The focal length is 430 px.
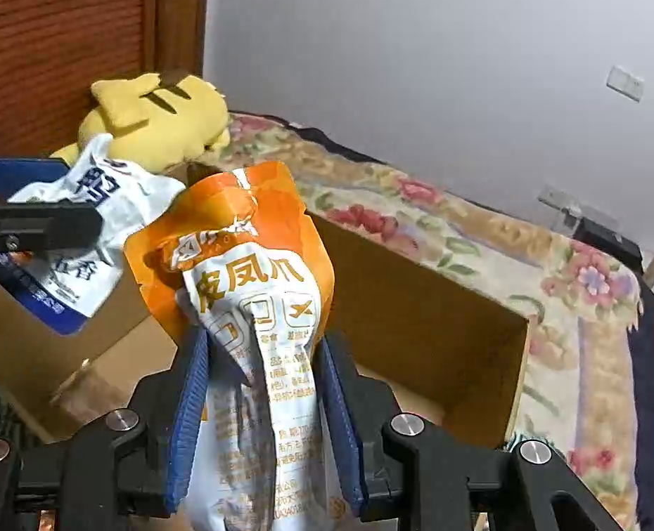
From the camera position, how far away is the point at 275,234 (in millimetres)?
133

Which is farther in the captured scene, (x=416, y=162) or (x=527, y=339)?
(x=416, y=162)

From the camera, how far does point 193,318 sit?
0.398ft

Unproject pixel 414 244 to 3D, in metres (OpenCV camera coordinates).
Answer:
(0.206, -0.046, 1.003)

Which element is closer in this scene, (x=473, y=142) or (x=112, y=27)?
(x=112, y=27)

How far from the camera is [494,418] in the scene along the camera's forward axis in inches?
9.32

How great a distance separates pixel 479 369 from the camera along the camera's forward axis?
0.321m

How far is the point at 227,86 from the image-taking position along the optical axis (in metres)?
2.078

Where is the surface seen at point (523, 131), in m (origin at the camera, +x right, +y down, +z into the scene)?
(0.855, -0.542, 1.654)

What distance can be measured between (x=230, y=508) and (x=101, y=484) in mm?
51

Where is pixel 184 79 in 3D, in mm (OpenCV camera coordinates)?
(-358, -478, 997)

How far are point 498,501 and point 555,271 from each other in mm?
1080

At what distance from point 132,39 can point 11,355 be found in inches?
37.89

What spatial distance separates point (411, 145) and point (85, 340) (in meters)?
1.808

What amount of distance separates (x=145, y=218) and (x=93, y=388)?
0.675 feet

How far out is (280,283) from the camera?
4.64 inches

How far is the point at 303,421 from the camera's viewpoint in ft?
0.337

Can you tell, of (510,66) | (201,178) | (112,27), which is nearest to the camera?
(201,178)

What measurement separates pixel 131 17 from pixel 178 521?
3.525ft

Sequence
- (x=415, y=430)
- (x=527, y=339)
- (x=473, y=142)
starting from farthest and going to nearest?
(x=473, y=142)
(x=527, y=339)
(x=415, y=430)

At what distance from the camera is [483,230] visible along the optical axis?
1.072 metres

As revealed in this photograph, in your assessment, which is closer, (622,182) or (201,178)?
(201,178)

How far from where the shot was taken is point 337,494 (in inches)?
3.76
